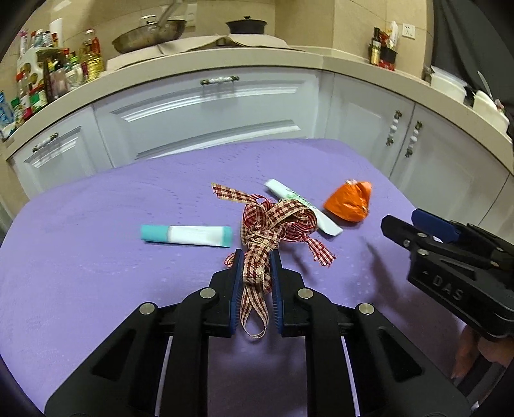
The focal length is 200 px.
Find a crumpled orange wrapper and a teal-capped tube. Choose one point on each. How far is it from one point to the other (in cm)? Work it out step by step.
Crumpled orange wrapper: at (349, 205), depth ≈ 17.5 cm
Teal-capped tube: at (186, 236), depth ≈ 17.5 cm
Difference in the image plane ≈ 15.5 cm
Depth difference = 17.5 - 17.5 = 0.0 cm
Distance = sqrt(difference in the image plane^2 + depth difference^2) = sqrt(15.5^2 + 0.0^2) = 15.5 cm
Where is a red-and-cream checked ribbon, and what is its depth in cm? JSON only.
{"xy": [273, 221], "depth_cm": 13.5}
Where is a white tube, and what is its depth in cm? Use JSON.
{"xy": [324, 223], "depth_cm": 18.5}
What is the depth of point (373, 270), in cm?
15.3
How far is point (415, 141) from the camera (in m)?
0.408
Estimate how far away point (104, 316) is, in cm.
11.4
